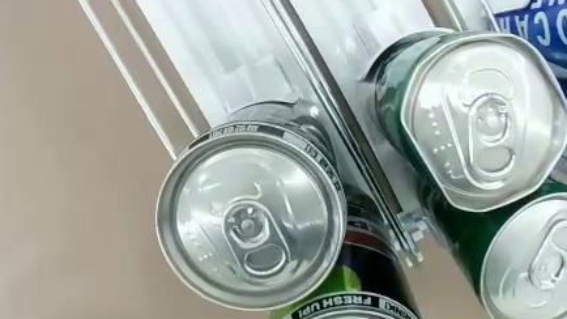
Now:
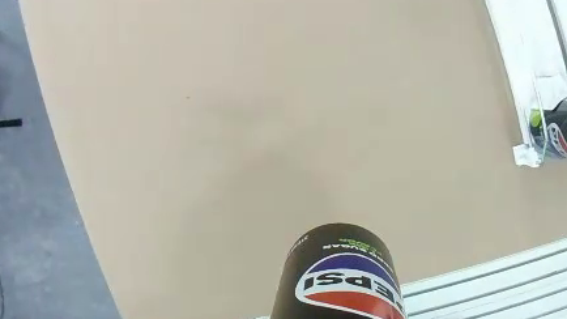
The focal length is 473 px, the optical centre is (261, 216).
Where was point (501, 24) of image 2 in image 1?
[206, 85]
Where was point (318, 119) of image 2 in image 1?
[20, 283]
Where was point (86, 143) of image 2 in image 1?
out of view
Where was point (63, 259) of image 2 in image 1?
out of view
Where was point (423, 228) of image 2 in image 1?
out of view
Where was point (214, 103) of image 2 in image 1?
out of view
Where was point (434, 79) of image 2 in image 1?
[132, 201]
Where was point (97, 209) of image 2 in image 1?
out of view
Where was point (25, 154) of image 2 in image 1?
out of view
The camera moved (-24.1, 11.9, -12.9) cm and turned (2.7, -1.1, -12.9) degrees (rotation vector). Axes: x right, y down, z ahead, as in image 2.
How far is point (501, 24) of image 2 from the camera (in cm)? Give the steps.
Match in image 1: (206, 85)
Lens distortion: too large to triangulate
Depth ≈ 39.0 cm
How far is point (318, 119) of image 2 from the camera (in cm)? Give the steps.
Match in image 1: (20, 283)
Lens distortion: too large to triangulate
Depth ≈ 45.6 cm
